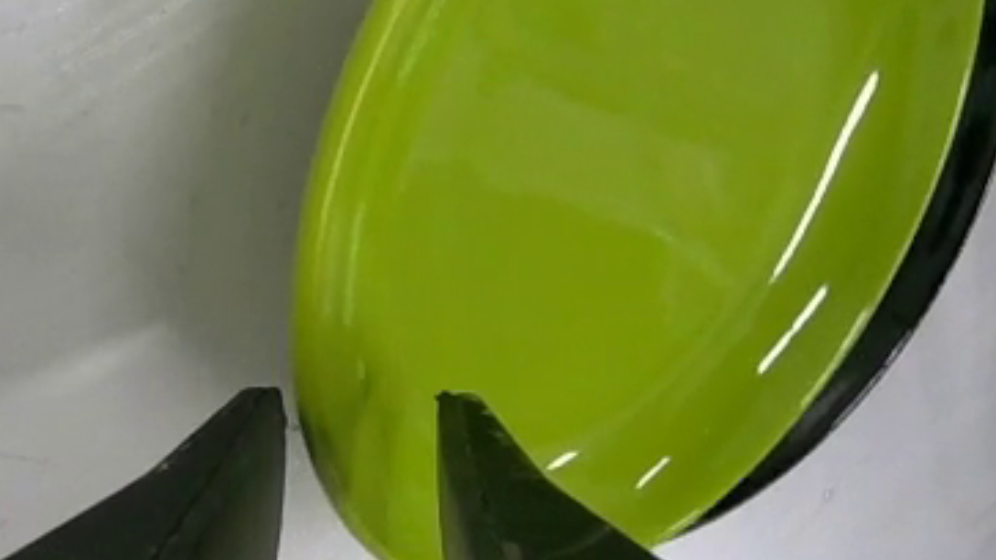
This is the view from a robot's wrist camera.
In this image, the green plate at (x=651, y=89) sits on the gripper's right.
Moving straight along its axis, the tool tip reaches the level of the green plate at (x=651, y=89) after 6.1 centimeters.
